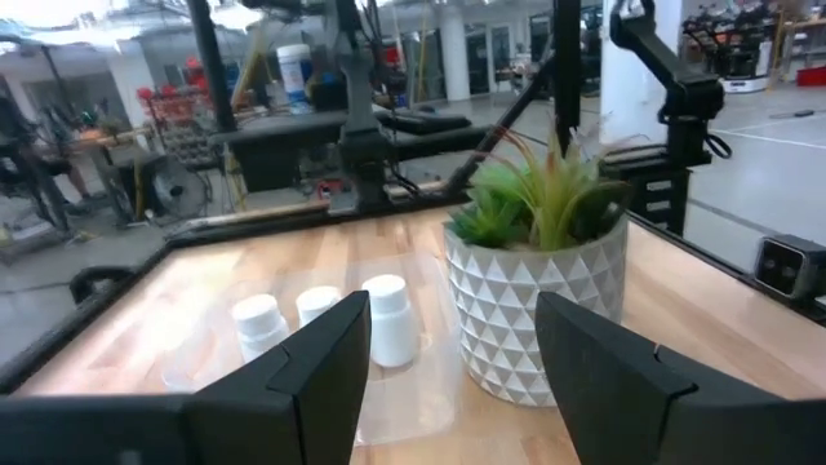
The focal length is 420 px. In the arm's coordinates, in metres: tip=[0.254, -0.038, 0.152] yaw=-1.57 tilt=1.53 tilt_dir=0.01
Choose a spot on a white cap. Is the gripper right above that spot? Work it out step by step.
White cap: pixel (385, 286)
Where the gripper would land: below the picture
Gap right in the picture ≈ -0.053 m
Gap up in the picture ≈ 0.221 m
Picture right, in the arm's axes = (cos(yaw), sin(yaw)) = (cos(-1.57), sin(-1.57)) = (0.001, -1.000)
Picture up, in the arm's axes = (-sin(yaw), cos(yaw)) = (1.000, 0.001)
Move = gap right × picture right + gap up × picture up = -0.053 × (0.001, -1.000) + 0.221 × (1.000, 0.001) = (0.221, 0.053) m
New position = tip + move = (0.254, -0.038) + (0.221, 0.053) = (0.475, 0.015) m
Distance to move = √(0.221² + 0.053²) = 0.227 m
Lined up (within 0.02 m)? 0.227 ≥ 0.02, so no
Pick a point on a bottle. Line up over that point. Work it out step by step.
Bottle: pixel (394, 335)
Where the gripper would land: below the picture
Gap right in the picture ≈ -0.051 m
Gap up in the picture ≈ 0.207 m
Picture right, in the arm's axes = (cos(yaw), sin(yaw)) = (cos(-1.57), sin(-1.57)) = (0.001, -1.000)
Picture up, in the arm's axes = (-sin(yaw), cos(yaw)) = (1.000, 0.001)
Move = gap right × picture right + gap up × picture up = -0.051 × (0.001, -1.000) + 0.207 × (1.000, 0.001) = (0.207, 0.051) m
New position = tip + move = (0.254, -0.038) + (0.207, 0.051) = (0.461, 0.013) m
Distance to move = √(0.207² + 0.051²) = 0.213 m
Lined up before the move (within 0.02 m)? 0.213 ≥ 0.02, so no
